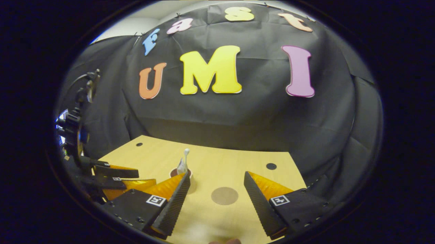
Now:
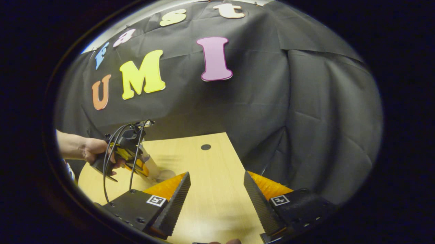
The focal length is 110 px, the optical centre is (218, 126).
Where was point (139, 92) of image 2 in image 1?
[204, 90]
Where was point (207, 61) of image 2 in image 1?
[294, 73]
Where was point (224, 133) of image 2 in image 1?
[287, 153]
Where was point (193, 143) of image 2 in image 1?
[256, 159]
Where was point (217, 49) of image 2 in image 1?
[303, 61]
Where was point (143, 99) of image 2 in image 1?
[208, 99]
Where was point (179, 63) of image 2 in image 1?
[261, 66]
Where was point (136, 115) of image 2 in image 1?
[195, 115]
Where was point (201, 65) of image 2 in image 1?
[287, 75]
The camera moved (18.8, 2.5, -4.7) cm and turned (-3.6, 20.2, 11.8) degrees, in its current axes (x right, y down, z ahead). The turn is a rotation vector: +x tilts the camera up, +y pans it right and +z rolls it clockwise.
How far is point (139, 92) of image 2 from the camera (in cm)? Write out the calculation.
In image 1: (204, 90)
Lens distortion: too large to triangulate
Estimated depth ≈ 51.7 cm
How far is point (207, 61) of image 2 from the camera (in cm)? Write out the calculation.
In image 1: (294, 73)
Lens distortion: too large to triangulate
Estimated depth ≈ 47.6 cm
